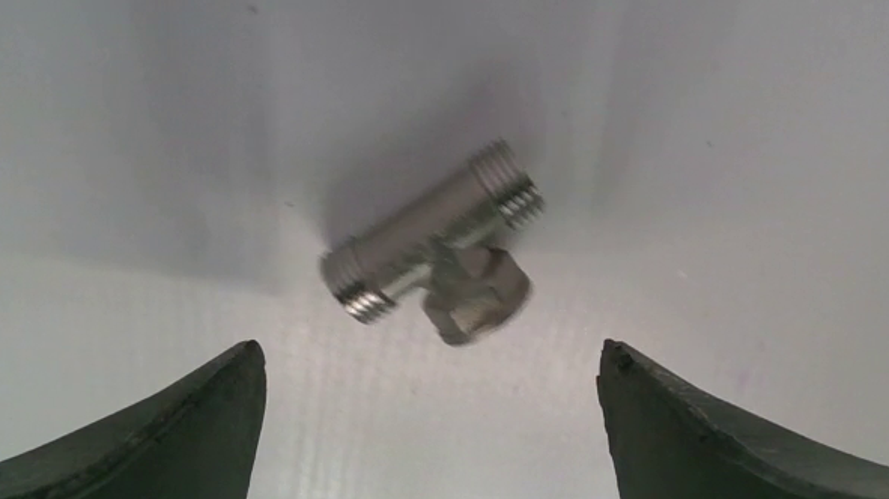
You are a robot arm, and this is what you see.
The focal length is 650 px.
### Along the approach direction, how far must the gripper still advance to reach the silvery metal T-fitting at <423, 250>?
2 centimetres

